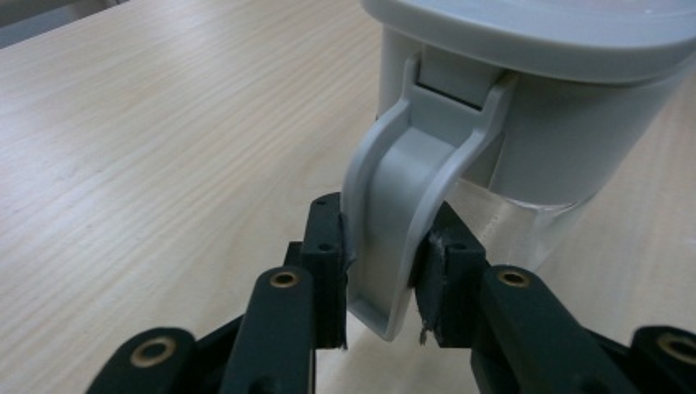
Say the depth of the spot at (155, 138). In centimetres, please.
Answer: Around 22.7 centimetres
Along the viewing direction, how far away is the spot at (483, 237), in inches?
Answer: Around 6.7 inches
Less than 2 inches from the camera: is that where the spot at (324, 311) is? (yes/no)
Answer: No
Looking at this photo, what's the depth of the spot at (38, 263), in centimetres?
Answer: Around 16.8 centimetres
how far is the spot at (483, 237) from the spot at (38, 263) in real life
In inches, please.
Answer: Around 8.4 inches
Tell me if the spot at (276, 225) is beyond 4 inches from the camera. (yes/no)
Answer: Yes
